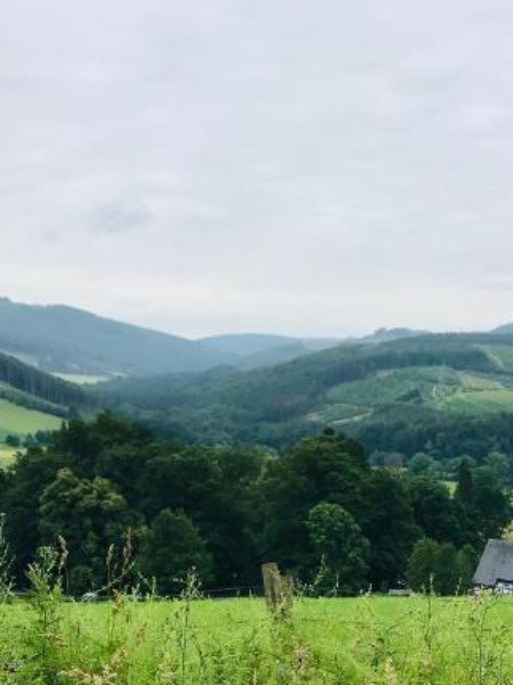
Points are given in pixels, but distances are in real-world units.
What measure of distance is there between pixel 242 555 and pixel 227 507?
3.50m

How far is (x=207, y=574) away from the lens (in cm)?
5149

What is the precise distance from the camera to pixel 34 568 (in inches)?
268

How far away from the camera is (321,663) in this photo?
6.83 m

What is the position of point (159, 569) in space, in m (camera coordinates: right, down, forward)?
(-5.74, 13.51, 51.04)

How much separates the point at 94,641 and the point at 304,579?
2023 inches

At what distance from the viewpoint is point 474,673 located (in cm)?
629

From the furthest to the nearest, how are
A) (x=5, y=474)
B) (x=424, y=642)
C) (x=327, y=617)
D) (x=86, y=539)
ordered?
(x=5, y=474) → (x=86, y=539) → (x=327, y=617) → (x=424, y=642)

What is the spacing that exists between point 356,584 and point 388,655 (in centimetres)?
4688

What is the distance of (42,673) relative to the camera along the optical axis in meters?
6.06

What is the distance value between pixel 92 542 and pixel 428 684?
45.7 m

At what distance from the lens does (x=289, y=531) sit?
59.2 m

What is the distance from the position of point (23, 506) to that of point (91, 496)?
5.96m

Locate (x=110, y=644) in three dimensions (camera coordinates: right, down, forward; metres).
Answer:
(-1.16, 2.39, 6.76)

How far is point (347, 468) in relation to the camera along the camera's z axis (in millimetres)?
60957

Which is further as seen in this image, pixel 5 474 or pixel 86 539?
pixel 5 474

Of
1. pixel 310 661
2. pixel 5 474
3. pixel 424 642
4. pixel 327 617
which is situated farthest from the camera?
pixel 5 474

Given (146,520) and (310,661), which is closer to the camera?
(310,661)

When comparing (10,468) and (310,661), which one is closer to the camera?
(310,661)

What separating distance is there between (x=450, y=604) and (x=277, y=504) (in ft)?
169

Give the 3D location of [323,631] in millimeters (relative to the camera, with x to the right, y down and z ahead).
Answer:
(691, 3062, 8882)

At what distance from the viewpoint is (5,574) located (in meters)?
7.24

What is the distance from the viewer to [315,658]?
21.8ft
